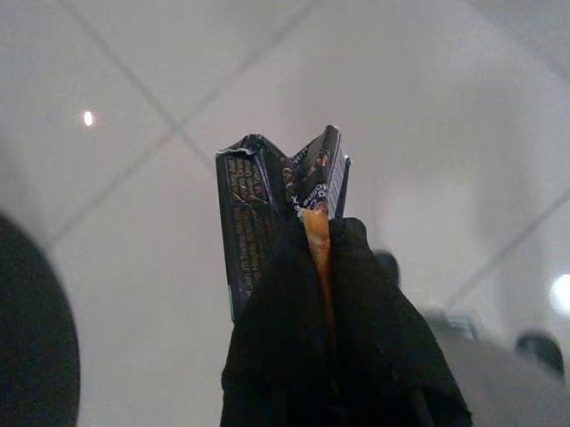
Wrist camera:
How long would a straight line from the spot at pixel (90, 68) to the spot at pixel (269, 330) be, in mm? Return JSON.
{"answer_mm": 791}
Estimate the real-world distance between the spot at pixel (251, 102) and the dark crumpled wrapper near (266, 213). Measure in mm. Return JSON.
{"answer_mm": 555}
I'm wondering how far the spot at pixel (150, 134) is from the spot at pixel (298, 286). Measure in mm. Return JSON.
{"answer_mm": 661}
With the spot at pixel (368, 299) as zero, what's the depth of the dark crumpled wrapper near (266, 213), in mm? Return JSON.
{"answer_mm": 59}
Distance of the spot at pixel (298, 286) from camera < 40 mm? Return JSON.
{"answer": false}
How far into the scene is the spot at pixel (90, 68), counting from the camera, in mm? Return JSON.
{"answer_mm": 692}
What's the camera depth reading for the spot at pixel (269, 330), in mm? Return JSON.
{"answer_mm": 65}
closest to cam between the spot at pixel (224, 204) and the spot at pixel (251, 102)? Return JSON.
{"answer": "spot at pixel (224, 204)"}
